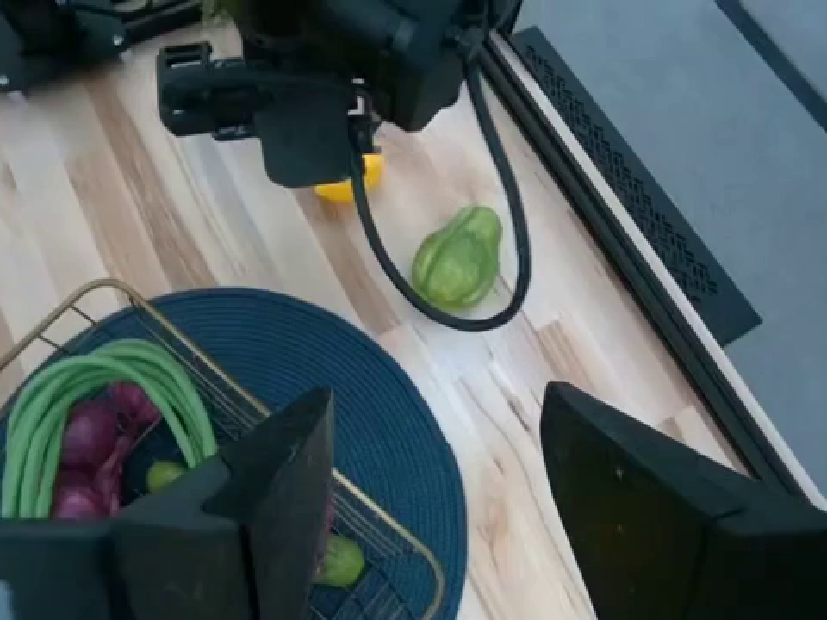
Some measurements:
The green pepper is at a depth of 0.445 metres.
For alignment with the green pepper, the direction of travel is right.
